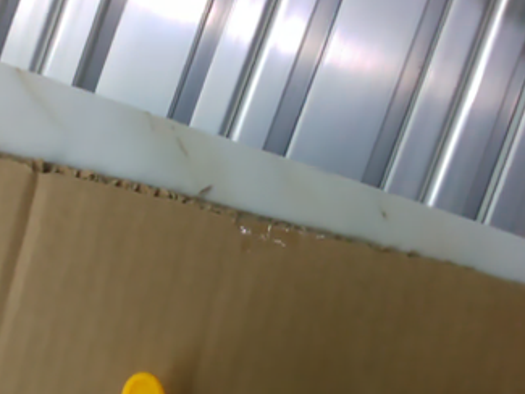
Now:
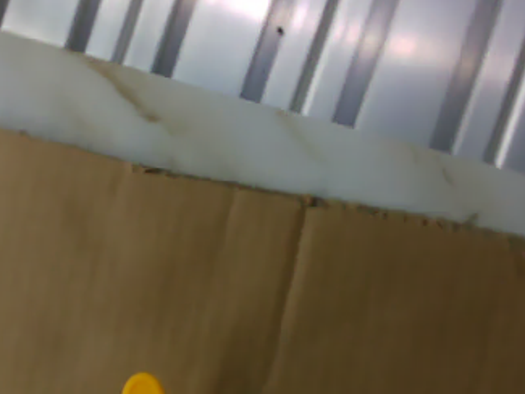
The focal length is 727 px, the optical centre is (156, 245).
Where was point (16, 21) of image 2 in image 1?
out of view
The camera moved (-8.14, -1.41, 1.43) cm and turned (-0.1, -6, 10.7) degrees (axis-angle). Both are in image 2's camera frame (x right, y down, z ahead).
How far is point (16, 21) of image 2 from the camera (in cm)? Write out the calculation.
Match in image 1: out of view, so can't triangulate
Estimated depth ≈ 29.3 cm
